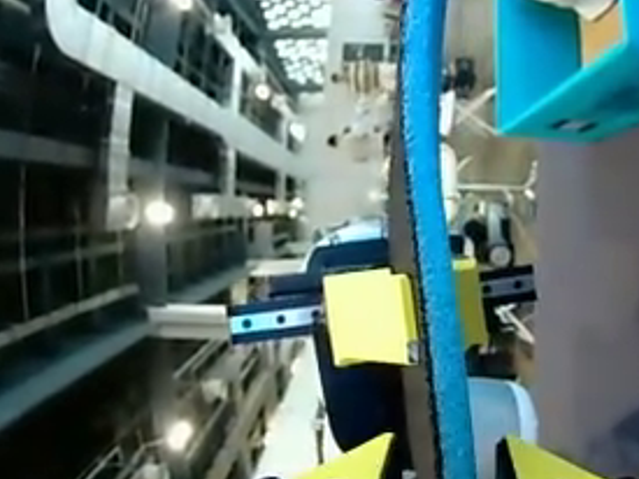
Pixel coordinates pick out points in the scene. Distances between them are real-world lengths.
Pixel (198,366) and pixel (187,401) are 0.56 meters apart.
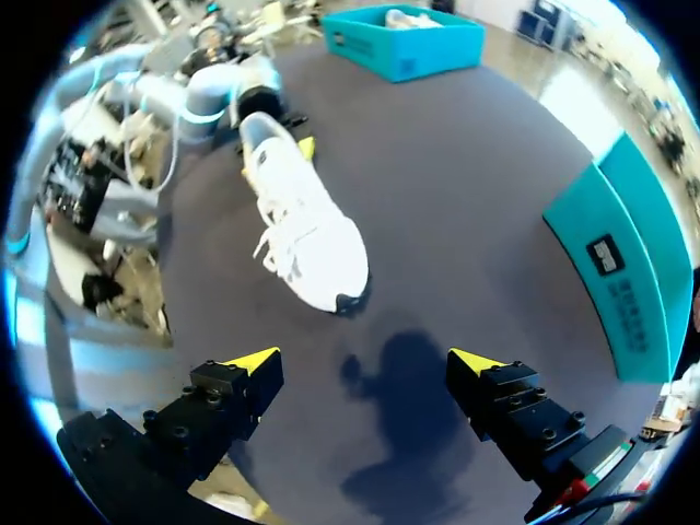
Pixel (339,240) and pixel (491,117) are 0.40 meters apart.
